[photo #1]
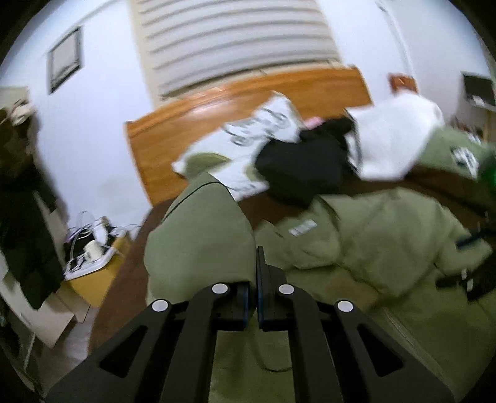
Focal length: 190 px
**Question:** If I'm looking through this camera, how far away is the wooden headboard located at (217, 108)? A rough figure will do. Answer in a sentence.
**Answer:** The distance between the lens and the wooden headboard located at (217, 108) is 83cm.

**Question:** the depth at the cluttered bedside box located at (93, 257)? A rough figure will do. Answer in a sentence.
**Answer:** Judging by eye, the cluttered bedside box located at (93, 257) is 74cm from the camera.

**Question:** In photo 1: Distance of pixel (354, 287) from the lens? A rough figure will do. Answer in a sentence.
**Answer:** The distance between the camera and pixel (354, 287) comes out to 22cm.

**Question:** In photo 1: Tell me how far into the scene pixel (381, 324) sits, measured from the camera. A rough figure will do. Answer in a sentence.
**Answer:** The camera is separated from pixel (381, 324) by 17cm.

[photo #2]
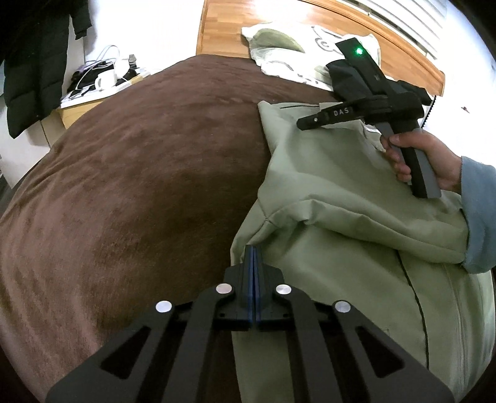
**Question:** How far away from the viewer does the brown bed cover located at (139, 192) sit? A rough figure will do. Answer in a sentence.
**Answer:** The image puts the brown bed cover located at (139, 192) at a depth of 13cm.

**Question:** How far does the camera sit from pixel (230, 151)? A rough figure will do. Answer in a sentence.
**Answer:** From where the picture was taken, pixel (230, 151) is about 19cm away.

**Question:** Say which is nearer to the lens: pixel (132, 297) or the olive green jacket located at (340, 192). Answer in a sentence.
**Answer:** Between pixel (132, 297) and the olive green jacket located at (340, 192), the one more in the foreground is pixel (132, 297).

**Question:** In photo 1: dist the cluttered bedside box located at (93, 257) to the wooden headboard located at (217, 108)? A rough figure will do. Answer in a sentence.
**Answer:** A string stretched from the cluttered bedside box located at (93, 257) to the wooden headboard located at (217, 108) would measure 102cm.

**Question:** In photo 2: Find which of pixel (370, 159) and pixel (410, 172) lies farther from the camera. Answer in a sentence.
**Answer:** Comparing pixel (410, 172) and pixel (370, 159), the more distant object is pixel (370, 159).

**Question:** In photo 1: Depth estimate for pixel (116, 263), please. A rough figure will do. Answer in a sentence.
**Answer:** Pixel (116, 263) sits 81cm from the camera.

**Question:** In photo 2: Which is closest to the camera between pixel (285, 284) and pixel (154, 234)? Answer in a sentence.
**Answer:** Comparing pixel (285, 284) and pixel (154, 234), the smaller distance from the camera belongs to pixel (285, 284).

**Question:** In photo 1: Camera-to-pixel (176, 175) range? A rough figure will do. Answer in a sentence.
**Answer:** Pixel (176, 175) has a depth from the camera of 87cm.

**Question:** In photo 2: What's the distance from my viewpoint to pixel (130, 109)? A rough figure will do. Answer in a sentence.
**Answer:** Pixel (130, 109) sits 22cm from the camera.

